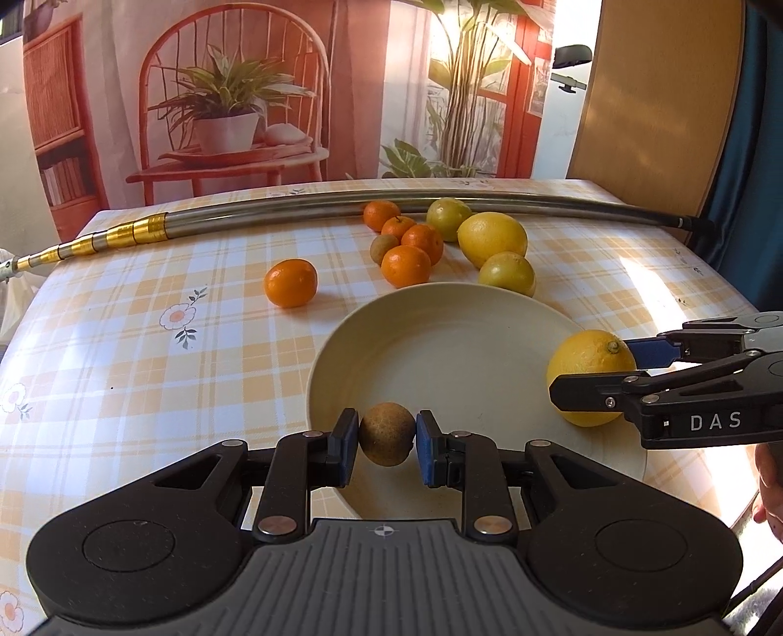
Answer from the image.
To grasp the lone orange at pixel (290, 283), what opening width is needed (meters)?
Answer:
~0.040 meters
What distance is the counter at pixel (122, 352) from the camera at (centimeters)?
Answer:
~22.0 centimeters
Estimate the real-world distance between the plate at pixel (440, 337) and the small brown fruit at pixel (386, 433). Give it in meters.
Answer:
~0.121 meters
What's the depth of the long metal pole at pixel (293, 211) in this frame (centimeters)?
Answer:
~35.9 centimeters
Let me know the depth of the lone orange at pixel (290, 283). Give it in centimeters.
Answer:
~24.9 centimeters
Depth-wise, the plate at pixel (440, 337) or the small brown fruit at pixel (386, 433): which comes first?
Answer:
the small brown fruit
